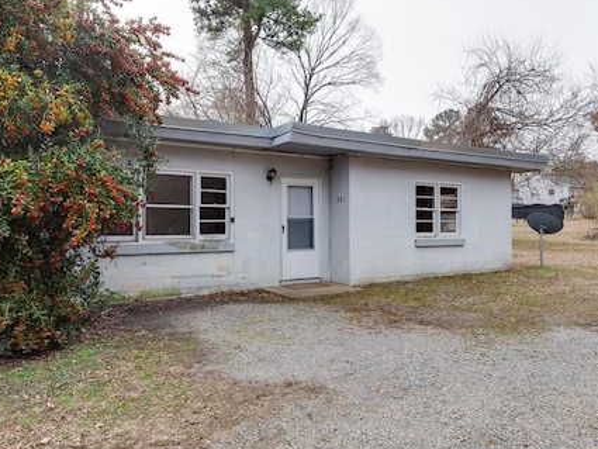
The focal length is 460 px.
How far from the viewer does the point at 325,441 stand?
2545mm

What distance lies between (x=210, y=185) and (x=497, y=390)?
491 centimetres

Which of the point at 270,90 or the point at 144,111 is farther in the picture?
the point at 270,90

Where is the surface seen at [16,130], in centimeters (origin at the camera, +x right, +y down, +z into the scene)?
(-230, -77, 372)

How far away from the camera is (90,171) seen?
385 cm

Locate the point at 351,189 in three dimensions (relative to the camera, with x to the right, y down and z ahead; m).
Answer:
(0.87, -0.60, 7.79)

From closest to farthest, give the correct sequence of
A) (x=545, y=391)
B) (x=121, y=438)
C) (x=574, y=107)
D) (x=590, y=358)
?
(x=121, y=438), (x=545, y=391), (x=590, y=358), (x=574, y=107)

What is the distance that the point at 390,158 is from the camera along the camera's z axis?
26.8 ft

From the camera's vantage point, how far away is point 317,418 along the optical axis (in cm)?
283

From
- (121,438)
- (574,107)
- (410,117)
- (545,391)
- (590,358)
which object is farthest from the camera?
(410,117)

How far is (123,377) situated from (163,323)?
5.87 ft

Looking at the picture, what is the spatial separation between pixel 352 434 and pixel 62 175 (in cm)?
286

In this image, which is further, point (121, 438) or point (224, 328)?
point (224, 328)

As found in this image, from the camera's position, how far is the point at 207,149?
686cm

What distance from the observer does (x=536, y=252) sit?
13304 millimetres

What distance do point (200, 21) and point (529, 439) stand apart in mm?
15615

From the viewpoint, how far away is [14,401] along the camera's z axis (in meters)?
3.04

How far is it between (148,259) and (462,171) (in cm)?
623

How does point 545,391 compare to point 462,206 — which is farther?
point 462,206

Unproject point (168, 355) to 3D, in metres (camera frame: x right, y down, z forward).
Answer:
(-1.17, 1.16, 4.09)

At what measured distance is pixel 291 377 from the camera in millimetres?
3562

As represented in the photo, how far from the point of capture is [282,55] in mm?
16535

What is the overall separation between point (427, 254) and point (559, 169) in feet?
39.3
